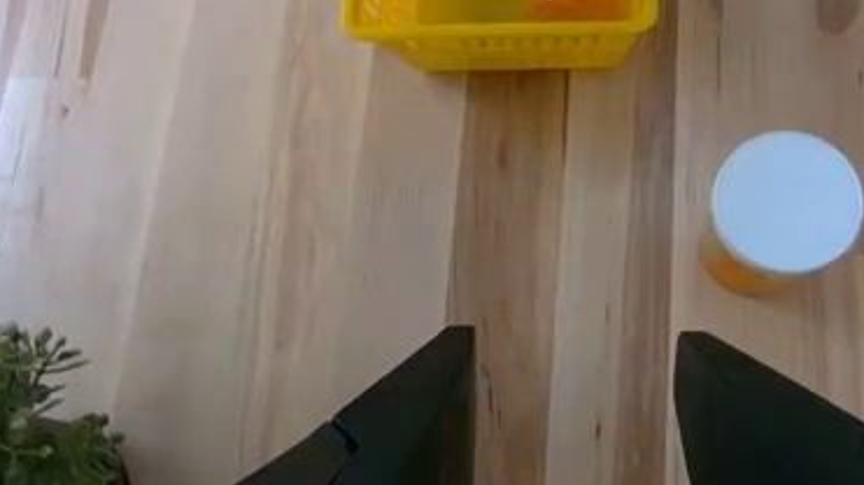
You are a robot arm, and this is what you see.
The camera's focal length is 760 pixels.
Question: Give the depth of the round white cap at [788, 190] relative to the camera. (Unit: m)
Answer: The distance from the camera to the round white cap at [788, 190] is 0.232 m.

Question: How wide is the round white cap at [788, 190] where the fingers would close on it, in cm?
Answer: The estimated width of the round white cap at [788, 190] is 4.4 cm.

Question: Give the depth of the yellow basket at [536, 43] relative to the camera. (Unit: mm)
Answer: From the viewpoint of this photo, the yellow basket at [536, 43] is 280 mm away.

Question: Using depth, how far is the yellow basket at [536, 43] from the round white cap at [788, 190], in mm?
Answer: A straight line from the yellow basket at [536, 43] to the round white cap at [788, 190] would be 107 mm long.

